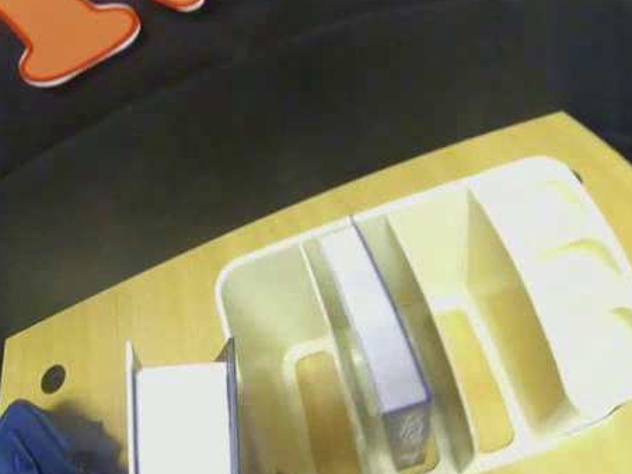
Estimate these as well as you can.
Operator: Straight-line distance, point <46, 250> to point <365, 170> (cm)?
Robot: 46.8 cm.
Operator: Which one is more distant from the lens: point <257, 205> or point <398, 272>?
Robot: Point <257, 205>.
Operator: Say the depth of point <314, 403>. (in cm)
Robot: 48.1 cm.
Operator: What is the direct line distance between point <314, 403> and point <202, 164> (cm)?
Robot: 34.4 cm.
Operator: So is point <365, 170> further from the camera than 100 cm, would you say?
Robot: No.
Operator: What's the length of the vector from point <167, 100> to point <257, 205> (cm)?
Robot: 24.5 cm.
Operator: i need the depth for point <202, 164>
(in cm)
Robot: 53.2 cm.
